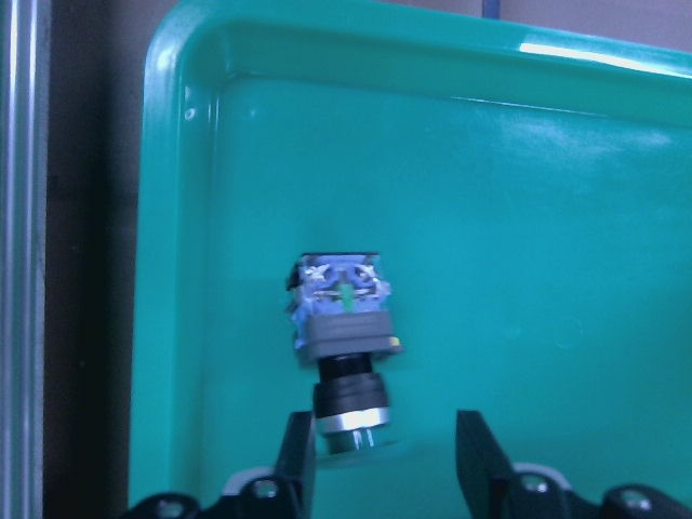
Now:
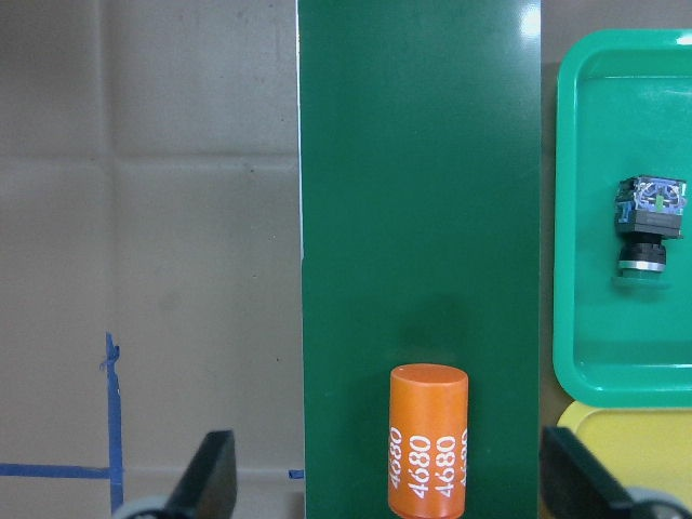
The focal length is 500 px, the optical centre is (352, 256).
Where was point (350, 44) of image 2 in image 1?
out of view
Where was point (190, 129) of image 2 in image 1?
out of view
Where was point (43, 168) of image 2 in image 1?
out of view
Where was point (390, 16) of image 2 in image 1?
out of view
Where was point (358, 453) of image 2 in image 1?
out of view
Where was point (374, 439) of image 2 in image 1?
out of view
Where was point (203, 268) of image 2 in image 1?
out of view
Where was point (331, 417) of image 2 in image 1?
out of view
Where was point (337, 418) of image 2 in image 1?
out of view
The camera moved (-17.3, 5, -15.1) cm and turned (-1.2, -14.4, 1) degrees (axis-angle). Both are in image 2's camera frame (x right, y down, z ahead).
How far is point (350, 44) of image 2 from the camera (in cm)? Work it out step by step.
Same point in image 1: out of view, so can't triangulate
Depth ≈ 30.4 cm
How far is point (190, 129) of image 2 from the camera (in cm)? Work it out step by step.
Same point in image 1: out of view, so can't triangulate
Depth ≈ 38.3 cm
